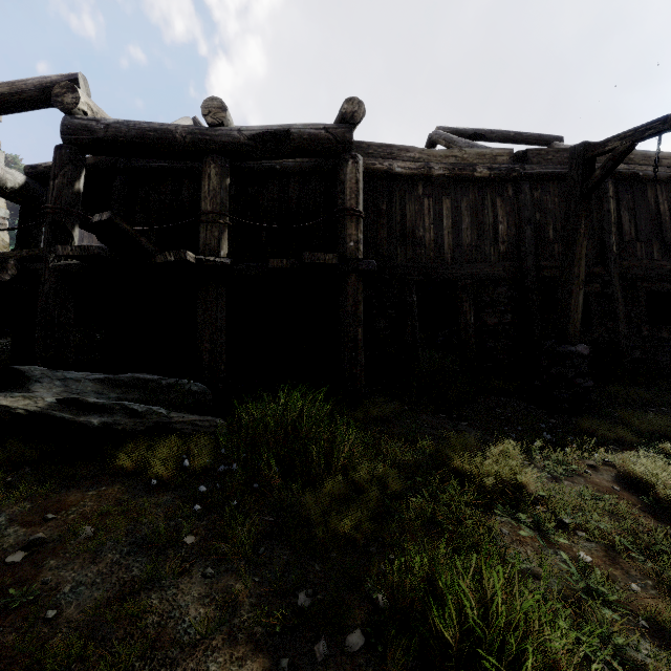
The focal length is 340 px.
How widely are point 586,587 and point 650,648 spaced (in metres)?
0.47

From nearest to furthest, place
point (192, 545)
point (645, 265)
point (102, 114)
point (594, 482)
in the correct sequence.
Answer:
point (192, 545)
point (594, 482)
point (102, 114)
point (645, 265)

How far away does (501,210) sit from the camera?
27.7 ft

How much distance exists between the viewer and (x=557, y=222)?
8.62 m

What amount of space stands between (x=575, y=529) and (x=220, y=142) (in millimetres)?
6722

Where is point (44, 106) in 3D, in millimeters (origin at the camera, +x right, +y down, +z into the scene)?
(-4786, -3769, 5520)

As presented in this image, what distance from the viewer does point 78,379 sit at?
4492 millimetres

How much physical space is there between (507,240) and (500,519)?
730 centimetres

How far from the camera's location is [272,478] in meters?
3.24

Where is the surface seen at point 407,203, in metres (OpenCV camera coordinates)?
(1.74, -3.19, 8.12)

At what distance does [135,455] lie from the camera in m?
3.54

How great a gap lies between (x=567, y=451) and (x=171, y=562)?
4.58 m

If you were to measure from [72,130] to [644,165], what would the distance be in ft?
42.3

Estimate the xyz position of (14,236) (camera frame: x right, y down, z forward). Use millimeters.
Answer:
(-31907, -9838, 33312)

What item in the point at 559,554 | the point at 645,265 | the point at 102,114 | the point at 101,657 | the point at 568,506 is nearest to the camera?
the point at 101,657

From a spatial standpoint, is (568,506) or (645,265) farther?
(645,265)

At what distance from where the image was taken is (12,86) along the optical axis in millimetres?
5270

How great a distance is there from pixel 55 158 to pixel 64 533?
5448 millimetres

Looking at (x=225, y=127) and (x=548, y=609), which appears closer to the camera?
(x=548, y=609)

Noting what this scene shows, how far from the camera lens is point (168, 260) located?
14.9 ft

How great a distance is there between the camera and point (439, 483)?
3576 millimetres

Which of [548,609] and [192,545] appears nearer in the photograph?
[548,609]

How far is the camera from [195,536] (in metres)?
2.63
